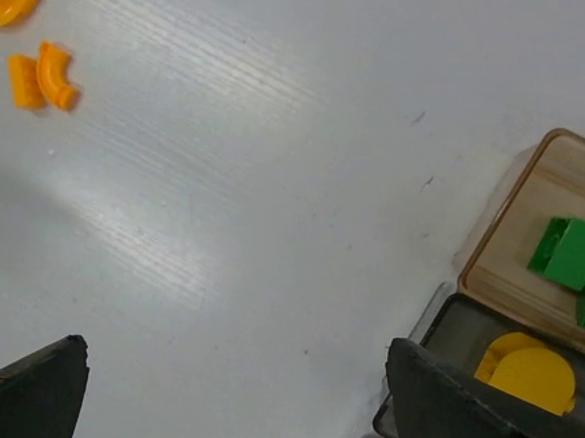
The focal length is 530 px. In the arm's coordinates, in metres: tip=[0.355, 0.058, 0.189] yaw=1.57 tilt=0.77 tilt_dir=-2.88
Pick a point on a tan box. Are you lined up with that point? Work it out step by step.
Tan box: at (510, 253)
Spot straight below the gripper: (318, 275)
Offset right in the picture ≈ 0.107 m
Offset up in the picture ≈ 0.016 m
Picture right, in the arm's axes = (cos(yaw), sin(yaw)) = (cos(1.57), sin(1.57)) = (0.001, 1.000)
Picture up, in the arm's axes = (-sin(yaw), cos(yaw)) = (-1.000, 0.001)
Move = offset right × picture right + offset up × picture up = 0.107 × (0.001, 1.000) + 0.016 × (-1.000, 0.001) = (-0.016, 0.107) m
Goal = tip + move = (0.355, 0.058) + (-0.016, 0.107) = (0.339, 0.165) m
Distance to move = √((-0.016)² + 0.107²) = 0.108 m
Lined up (within 0.02 m)? 0.108 ≥ 0.02, so no
